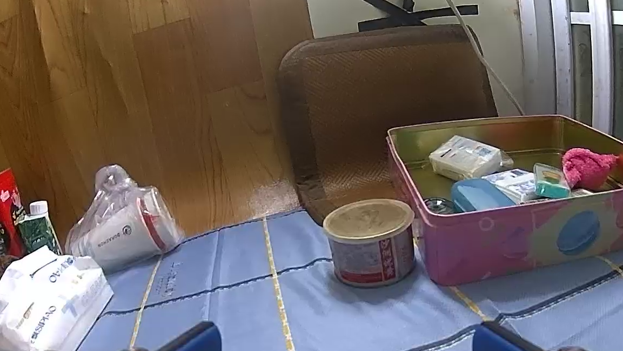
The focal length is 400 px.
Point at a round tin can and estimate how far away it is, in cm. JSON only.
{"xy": [372, 244], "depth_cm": 34.5}
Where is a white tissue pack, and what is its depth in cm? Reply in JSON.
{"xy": [48, 304], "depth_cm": 31.0}
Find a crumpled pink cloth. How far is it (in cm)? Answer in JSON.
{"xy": [588, 166], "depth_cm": 43.9}
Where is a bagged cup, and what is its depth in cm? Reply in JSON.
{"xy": [126, 223], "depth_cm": 46.8}
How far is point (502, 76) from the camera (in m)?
0.680
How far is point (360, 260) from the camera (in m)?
0.354
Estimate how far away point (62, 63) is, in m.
0.430
